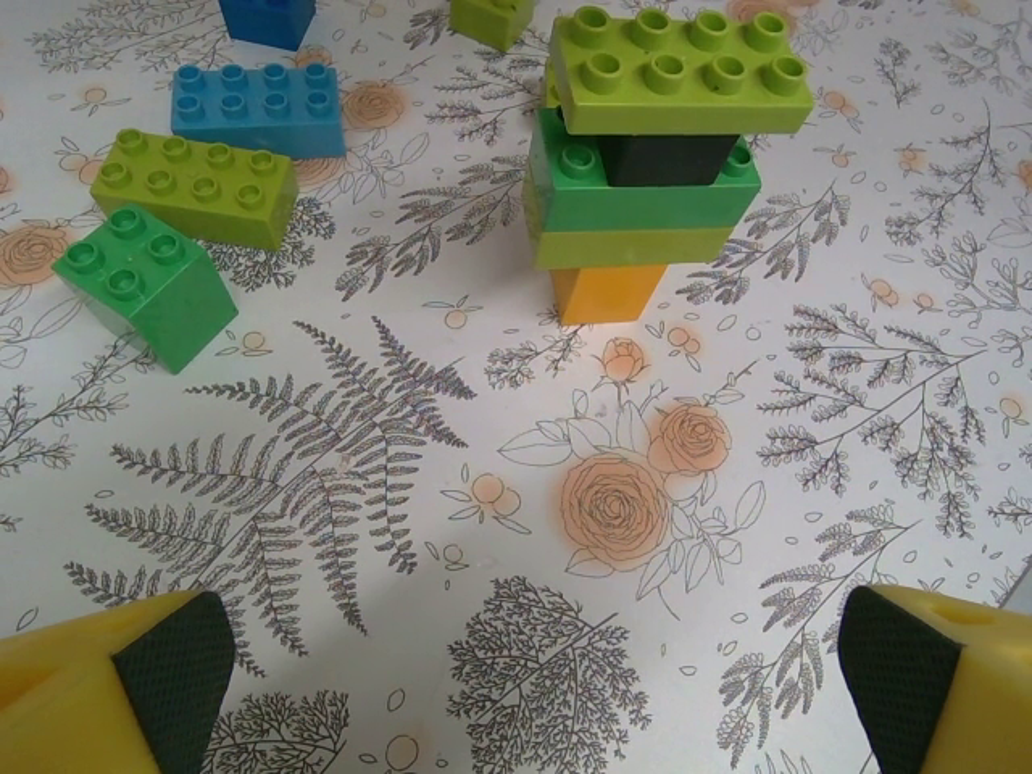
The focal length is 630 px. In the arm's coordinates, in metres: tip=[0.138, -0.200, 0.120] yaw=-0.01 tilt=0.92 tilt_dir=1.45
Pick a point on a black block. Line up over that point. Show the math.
Black block: pixel (652, 153)
Going straight down, the gripper lands at: (482, 660)
Offset right in the image ≈ 0.036 m
Offset up in the image ≈ 0.117 m
Image right, in the arm's axes = (cos(yaw), sin(yaw)) = (cos(-0.01), sin(-0.01)) = (1.000, -0.010)
Image up, in the arm's axes = (-sin(yaw), cos(yaw)) = (0.010, 1.000)
Move = offset right × image right + offset up × image up = 0.036 × (1.000, -0.010) + 0.117 × (0.010, 1.000) = (0.037, 0.117) m
New position = tip + move = (0.138, -0.200) + (0.037, 0.117) = (0.175, -0.083) m
Length of the move = √(0.037² + 0.117²) = 0.123 m
Lined up to begin with (within 0.02 m)? 0.123 ≥ 0.02, so no
